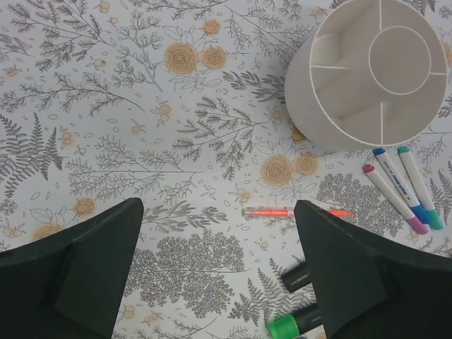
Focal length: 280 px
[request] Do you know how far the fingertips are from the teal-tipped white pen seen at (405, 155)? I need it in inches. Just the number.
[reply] 13.3
